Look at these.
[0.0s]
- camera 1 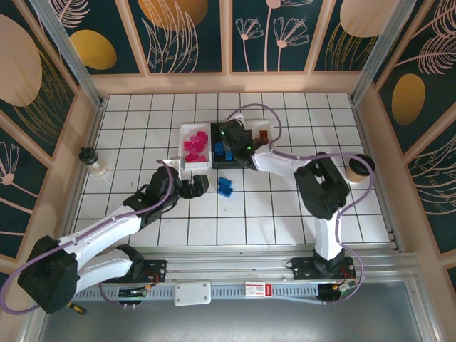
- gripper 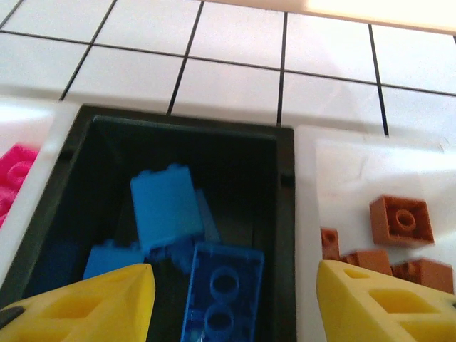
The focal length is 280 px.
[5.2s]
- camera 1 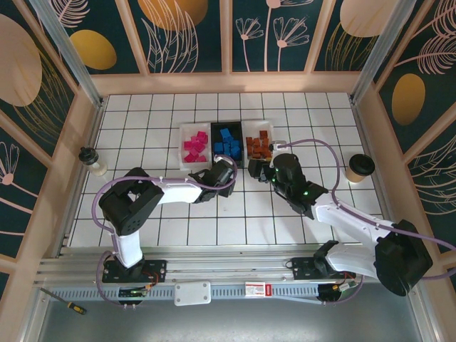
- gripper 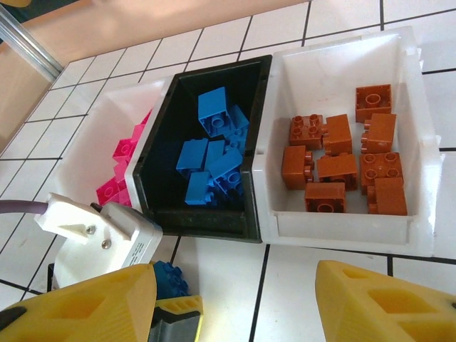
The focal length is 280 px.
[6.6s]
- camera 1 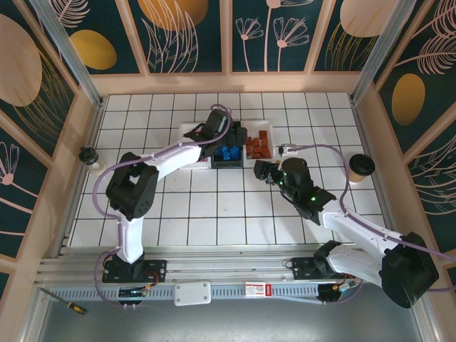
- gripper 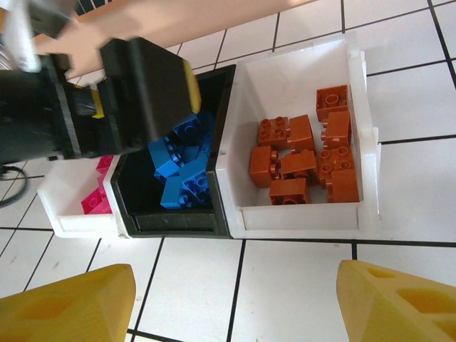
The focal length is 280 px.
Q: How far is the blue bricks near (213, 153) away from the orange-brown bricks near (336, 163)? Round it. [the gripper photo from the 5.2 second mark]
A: Roughly 12 cm.
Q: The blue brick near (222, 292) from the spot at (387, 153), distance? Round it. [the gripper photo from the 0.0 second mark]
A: Just about 12 cm.
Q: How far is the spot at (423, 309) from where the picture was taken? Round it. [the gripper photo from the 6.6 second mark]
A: Approximately 7 cm.
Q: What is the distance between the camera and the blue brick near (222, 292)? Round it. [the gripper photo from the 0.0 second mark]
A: Estimated at 13 cm.
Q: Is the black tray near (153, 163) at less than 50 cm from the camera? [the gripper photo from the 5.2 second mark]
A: Yep.
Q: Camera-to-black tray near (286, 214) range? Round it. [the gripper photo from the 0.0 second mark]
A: Depth: 13 cm.
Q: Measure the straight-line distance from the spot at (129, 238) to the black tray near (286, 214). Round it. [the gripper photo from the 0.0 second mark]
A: 12 cm or so.
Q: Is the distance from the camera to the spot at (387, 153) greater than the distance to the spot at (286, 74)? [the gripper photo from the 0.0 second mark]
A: Nope.
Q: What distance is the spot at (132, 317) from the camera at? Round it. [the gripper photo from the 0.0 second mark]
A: Roughly 8 cm from the viewpoint.
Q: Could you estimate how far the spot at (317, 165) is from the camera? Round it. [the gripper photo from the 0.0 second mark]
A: It's 16 cm away.
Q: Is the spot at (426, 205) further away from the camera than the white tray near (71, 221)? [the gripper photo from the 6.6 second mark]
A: Nope.
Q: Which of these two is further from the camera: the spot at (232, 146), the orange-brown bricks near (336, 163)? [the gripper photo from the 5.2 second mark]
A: The spot at (232, 146) is more distant.
